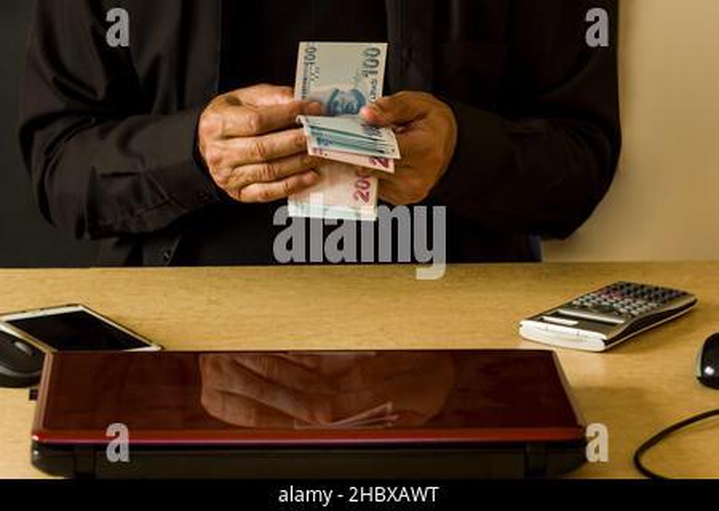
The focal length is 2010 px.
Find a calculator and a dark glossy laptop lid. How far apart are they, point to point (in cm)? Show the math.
Calculator: at (607, 316), depth ≈ 159.9 cm
Dark glossy laptop lid: at (307, 398), depth ≈ 139.6 cm
Difference across the image ≈ 23.9 cm
Depth difference = 159.9 − 139.6 = 20.3 cm
Straight-line distance = √(difference across the image² + depth difference²) = √(23.9² + 20.3²) = 31.4 cm
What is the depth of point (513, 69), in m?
1.997
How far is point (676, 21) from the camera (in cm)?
220.9
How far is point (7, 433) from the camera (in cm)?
141.9
